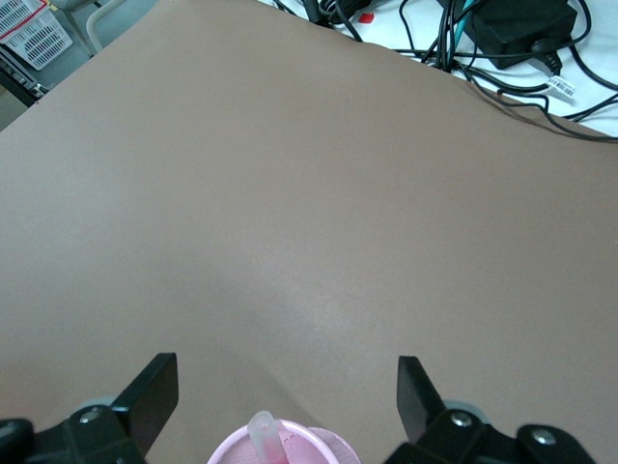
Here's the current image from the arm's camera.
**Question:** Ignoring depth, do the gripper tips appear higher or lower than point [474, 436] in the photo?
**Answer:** higher

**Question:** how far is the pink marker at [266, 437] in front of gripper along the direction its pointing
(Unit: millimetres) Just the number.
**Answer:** 38

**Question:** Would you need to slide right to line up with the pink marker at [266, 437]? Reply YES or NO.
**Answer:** NO

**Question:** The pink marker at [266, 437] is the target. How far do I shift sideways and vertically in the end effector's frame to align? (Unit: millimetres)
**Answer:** left by 15, then down by 53

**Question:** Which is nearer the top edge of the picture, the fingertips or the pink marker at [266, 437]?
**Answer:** the fingertips

